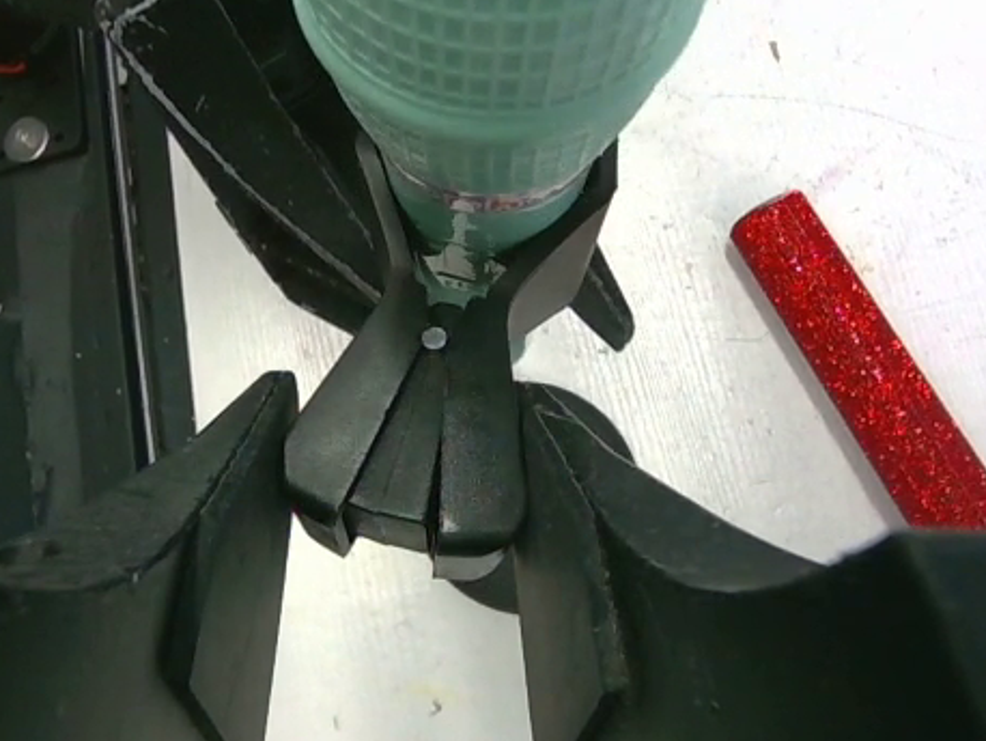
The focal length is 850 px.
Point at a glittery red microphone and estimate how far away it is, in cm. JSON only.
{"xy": [866, 362], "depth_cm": 36.9}
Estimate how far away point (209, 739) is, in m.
0.084
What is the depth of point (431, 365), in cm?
13.6
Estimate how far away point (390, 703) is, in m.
0.405
